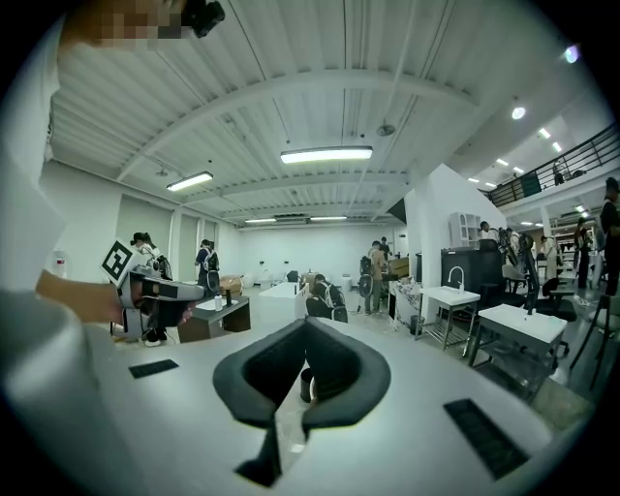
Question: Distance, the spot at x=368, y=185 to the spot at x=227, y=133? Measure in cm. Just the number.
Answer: 305

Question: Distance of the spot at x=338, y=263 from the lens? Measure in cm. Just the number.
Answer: 520

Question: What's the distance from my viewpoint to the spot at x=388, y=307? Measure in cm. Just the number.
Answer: 246

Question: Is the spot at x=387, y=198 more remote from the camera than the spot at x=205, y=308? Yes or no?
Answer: Yes.

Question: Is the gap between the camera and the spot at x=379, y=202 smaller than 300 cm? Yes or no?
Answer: No.

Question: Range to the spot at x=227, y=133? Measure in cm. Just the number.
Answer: 156

